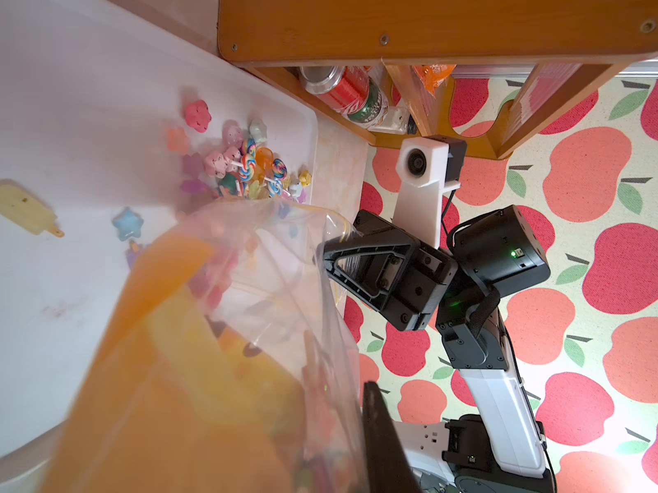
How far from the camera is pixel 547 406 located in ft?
2.342

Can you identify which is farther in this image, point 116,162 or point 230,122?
point 230,122

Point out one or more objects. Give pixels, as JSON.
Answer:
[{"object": "ziploc bag", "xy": [260, 274]}]

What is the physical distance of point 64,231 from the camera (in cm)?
17.1

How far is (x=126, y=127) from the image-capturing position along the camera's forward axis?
190 millimetres

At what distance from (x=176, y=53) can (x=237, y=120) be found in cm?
7.9

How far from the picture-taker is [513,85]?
632mm

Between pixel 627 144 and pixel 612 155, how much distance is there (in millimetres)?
28

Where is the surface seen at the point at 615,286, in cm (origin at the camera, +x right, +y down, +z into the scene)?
(62.5, 8.2, 61.8)

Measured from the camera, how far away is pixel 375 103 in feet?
1.389

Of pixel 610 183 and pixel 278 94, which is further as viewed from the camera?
pixel 610 183

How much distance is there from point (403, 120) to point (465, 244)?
361mm

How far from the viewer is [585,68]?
0.196m

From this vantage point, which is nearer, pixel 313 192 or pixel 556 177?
pixel 313 192

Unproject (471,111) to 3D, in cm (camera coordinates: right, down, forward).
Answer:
(34.6, -30.9, 67.3)

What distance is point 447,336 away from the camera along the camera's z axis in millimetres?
277

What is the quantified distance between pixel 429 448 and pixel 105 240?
0.504 meters

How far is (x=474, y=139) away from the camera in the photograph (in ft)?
1.922
